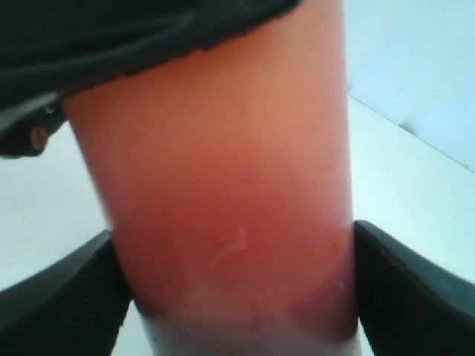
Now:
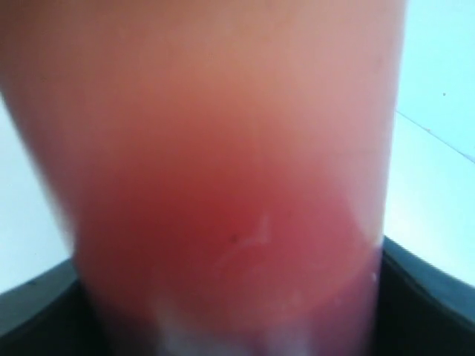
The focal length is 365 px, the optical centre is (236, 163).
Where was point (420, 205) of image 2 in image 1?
[460, 237]
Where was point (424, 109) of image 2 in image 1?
[464, 141]
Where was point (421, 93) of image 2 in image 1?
[459, 125]
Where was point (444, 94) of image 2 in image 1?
out of view
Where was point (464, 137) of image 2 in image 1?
out of view
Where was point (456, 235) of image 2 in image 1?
out of view
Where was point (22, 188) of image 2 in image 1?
[79, 216]
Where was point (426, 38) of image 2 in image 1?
[460, 72]
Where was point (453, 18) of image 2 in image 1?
out of view
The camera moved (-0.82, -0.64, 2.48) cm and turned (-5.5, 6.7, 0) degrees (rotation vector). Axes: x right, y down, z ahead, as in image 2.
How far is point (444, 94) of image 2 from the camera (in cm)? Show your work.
Match in image 1: out of view, so can't triangulate
Depth by eye ≈ 46.8 cm
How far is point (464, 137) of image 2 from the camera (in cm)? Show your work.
Match in image 1: out of view, so can't triangulate
Depth by eye ≈ 45.8 cm
